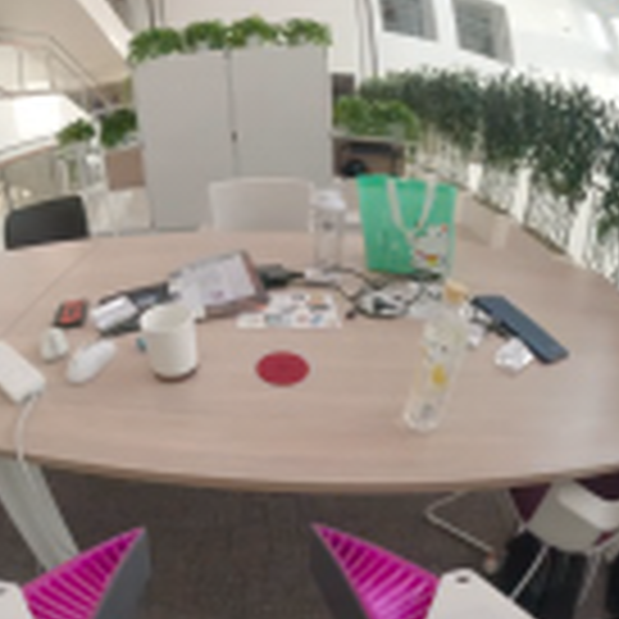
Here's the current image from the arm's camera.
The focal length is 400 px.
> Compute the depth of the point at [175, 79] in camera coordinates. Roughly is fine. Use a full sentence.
From the viewpoint of this photo, the point at [175, 79] is 273 centimeters away.
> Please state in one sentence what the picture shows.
The picture shows a cluttered table in a bright indoor space, with gripper fingers visible at the bottom edge.
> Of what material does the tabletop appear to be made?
The tabletop appears to be made of wood or a wood-effect laminate.
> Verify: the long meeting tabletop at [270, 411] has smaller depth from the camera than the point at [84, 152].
yes
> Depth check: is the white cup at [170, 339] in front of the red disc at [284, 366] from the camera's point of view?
yes
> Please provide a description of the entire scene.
A light wood-toned table holds a white cup, a red disc, bottles, a green bag, cables and various other small items. Chairs stand around the table, and a pale cabinet topped with green plants is visible behind it. Two magenta and dark gripper fingers extend into view from the bottom of the photo.
